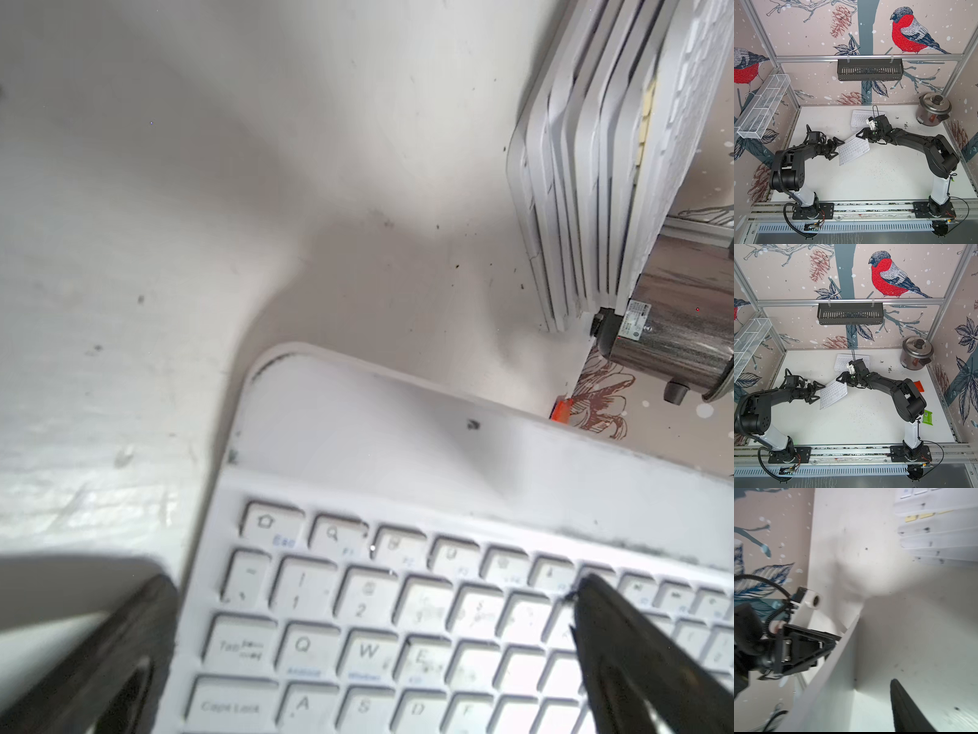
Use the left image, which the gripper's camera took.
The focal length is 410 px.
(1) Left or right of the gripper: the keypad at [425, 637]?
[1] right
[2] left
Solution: 1
